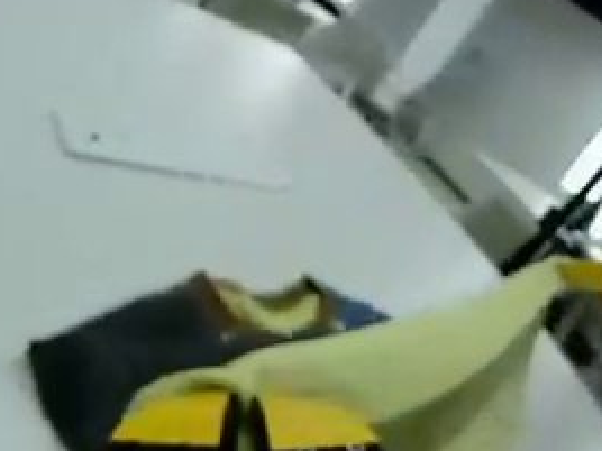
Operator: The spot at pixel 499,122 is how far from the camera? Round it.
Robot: 15 ft
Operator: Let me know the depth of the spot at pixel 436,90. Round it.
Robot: 16 ft
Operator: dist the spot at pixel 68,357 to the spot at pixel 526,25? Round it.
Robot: 17 ft
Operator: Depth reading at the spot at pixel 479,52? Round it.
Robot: 15 ft
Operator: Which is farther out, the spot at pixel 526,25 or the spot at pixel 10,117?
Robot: the spot at pixel 526,25
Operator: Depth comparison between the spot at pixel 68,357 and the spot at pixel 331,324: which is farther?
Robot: the spot at pixel 331,324
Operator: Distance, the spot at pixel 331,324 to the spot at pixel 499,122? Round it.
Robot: 16 ft
